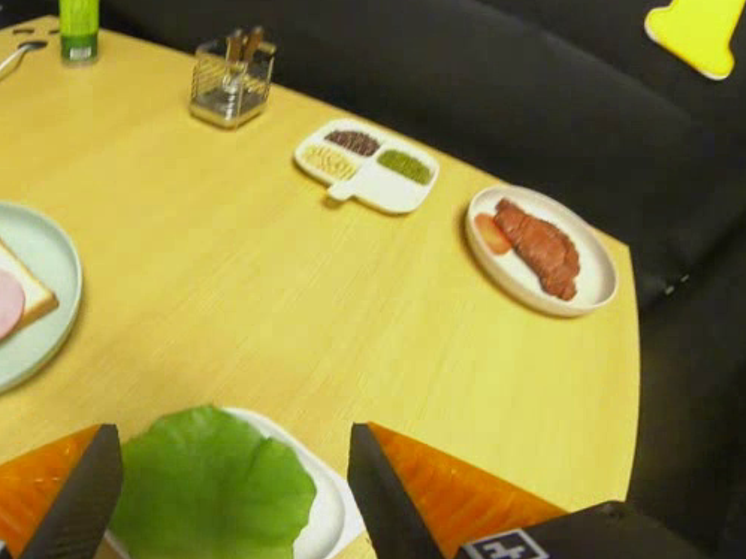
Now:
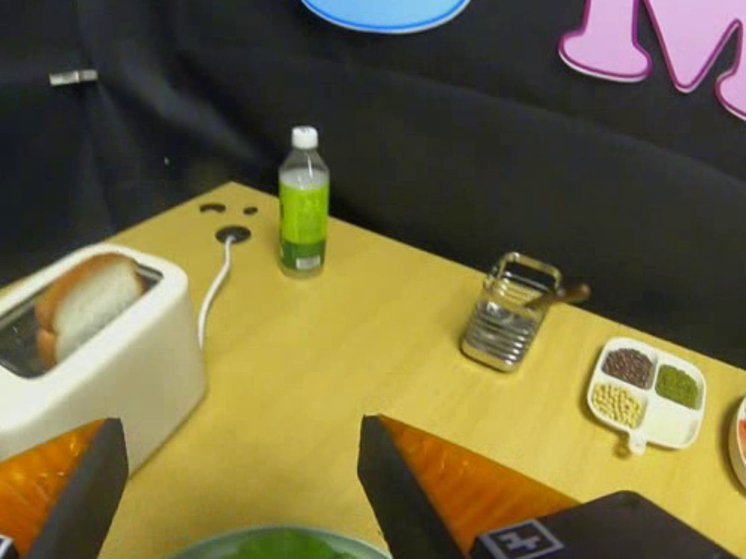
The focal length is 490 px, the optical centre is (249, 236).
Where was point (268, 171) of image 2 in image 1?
hidden
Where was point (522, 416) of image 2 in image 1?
[232, 159]
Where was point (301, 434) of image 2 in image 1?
[36, 161]
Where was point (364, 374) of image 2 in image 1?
[100, 128]
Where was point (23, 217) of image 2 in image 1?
out of view
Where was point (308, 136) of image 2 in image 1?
out of view
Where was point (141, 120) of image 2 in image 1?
out of view
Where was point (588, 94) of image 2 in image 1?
out of view
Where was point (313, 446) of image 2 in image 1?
[42, 167]
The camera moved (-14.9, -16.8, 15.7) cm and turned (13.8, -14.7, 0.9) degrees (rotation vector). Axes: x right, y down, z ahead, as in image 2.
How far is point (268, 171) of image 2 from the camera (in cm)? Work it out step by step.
Match in image 1: hidden, so can't triangulate
Depth by eye ≈ 87.5 cm
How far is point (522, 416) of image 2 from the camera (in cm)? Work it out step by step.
Match in image 1: (232, 159)
Lens distortion: too large to triangulate
Depth by eye ≈ 39.5 cm
